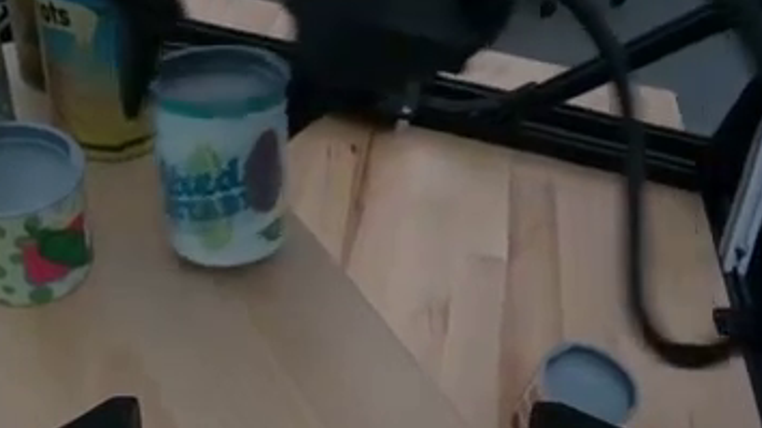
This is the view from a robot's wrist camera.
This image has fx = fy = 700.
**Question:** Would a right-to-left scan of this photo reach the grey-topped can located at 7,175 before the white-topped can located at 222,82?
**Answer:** no

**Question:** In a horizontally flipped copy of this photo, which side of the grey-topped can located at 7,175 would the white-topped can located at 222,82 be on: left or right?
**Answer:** left

